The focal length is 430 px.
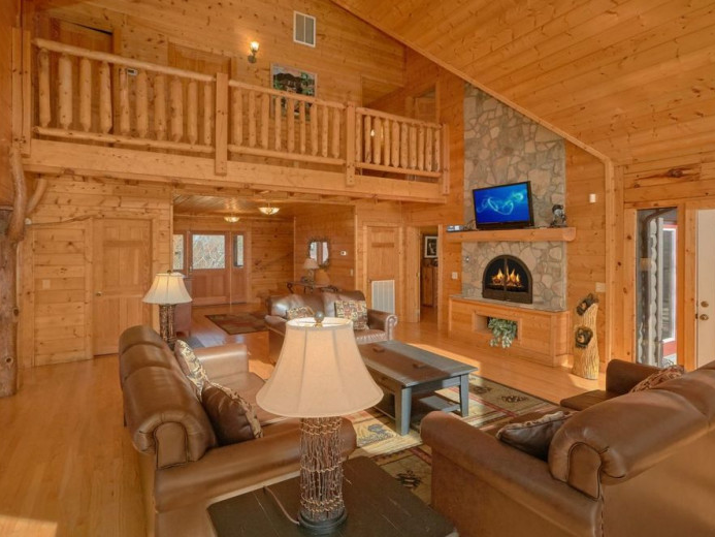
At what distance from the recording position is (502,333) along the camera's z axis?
19.6ft

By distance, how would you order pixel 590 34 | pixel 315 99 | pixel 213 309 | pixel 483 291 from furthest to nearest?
pixel 213 309
pixel 483 291
pixel 315 99
pixel 590 34

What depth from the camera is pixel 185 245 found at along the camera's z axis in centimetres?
1115

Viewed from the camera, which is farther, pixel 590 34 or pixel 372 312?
pixel 372 312

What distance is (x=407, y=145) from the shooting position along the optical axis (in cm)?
667

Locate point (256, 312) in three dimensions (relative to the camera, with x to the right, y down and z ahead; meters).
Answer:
(-2.32, 1.01, 9.97)

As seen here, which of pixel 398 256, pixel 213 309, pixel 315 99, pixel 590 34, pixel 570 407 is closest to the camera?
pixel 570 407

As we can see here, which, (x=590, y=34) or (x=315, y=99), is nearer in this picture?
(x=590, y=34)

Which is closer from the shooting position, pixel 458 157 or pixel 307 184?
pixel 307 184

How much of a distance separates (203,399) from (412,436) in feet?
5.87

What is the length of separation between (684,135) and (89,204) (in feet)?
22.4

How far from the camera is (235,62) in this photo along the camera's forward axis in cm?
688

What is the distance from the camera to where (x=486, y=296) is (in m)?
6.61

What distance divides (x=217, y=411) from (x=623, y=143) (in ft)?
15.6

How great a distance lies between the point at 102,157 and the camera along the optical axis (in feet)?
14.7

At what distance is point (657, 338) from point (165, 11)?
309 inches

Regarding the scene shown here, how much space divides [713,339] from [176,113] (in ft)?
19.8

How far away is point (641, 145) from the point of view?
14.6 ft

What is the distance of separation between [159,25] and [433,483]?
7.03 metres

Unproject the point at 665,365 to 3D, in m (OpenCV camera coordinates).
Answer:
(3.49, 1.09, 4.85)

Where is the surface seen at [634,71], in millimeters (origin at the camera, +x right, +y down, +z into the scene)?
(2418, -1718, 3753)

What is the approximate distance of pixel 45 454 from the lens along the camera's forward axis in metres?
3.15

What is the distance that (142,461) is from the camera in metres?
2.33
